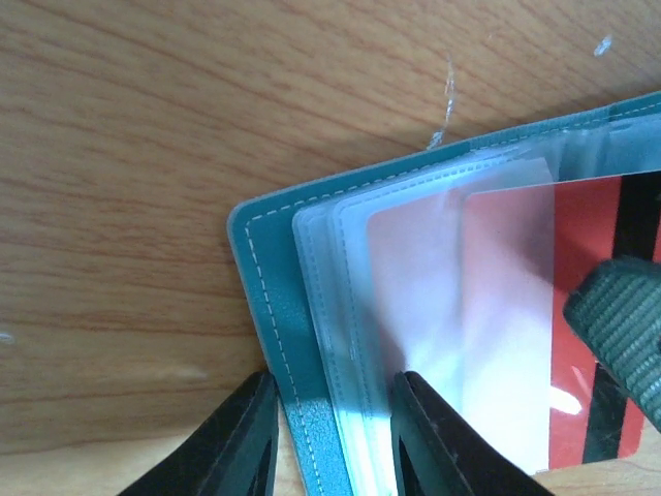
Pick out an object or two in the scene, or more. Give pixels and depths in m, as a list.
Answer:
- card holder (271, 311): 0.088 m

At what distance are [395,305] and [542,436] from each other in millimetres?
66

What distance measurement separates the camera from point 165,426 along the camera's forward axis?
3.54 inches

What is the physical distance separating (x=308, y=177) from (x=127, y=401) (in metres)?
0.06

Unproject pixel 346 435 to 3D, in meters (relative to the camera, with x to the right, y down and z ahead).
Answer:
(0.005, 0.046, 0.100)

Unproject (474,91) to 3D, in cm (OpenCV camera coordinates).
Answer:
(3.4, -3.7, 9.3)

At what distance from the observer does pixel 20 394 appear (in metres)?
0.08

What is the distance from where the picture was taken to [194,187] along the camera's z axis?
0.08 metres

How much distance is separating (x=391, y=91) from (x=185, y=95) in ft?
0.14

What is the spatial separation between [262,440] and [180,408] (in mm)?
20

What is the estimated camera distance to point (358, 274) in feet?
0.28

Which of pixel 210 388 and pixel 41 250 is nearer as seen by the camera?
pixel 41 250

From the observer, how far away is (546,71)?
3.89 inches

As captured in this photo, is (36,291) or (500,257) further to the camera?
(500,257)

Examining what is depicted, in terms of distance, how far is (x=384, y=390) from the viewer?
0.10 metres

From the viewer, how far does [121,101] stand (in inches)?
2.69

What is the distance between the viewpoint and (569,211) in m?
0.09
